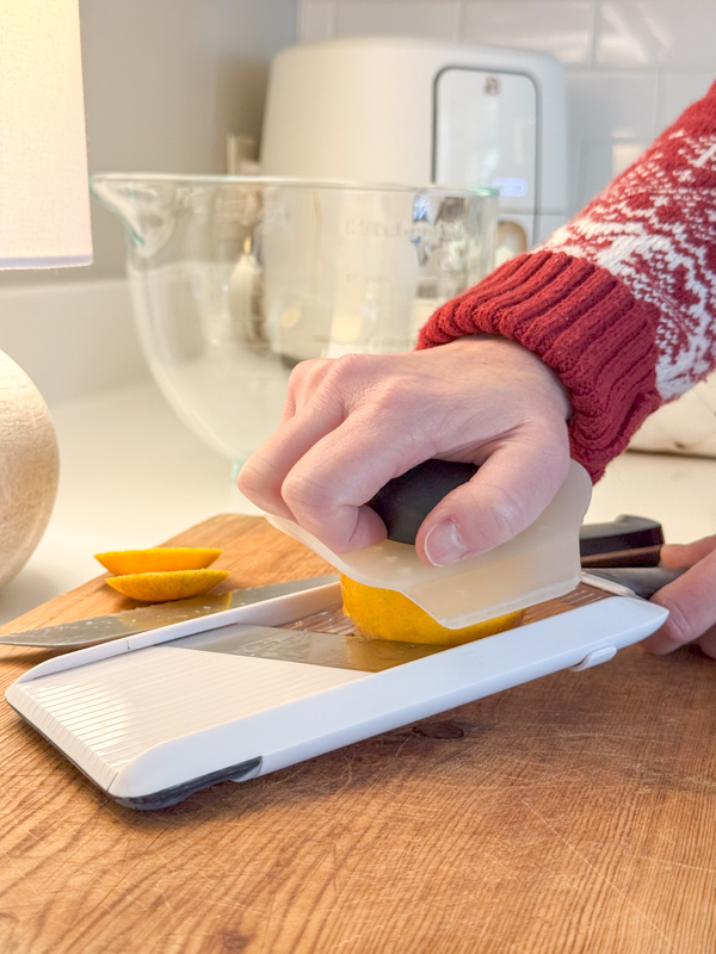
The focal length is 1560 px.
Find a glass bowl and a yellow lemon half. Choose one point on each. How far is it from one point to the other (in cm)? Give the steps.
Glass bowl: at (282, 282), depth ≈ 88.8 cm
Yellow lemon half: at (409, 617), depth ≈ 58.6 cm
Gap across the image ≈ 17.5 cm
Depth gap = 88.8 − 58.6 = 30.2 cm
Straight-line distance = √(gap across the image² + depth gap²) = √(17.5² + 30.2²) = 34.9 cm
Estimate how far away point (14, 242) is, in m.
0.650
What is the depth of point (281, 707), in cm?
53.3
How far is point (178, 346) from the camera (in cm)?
91.1
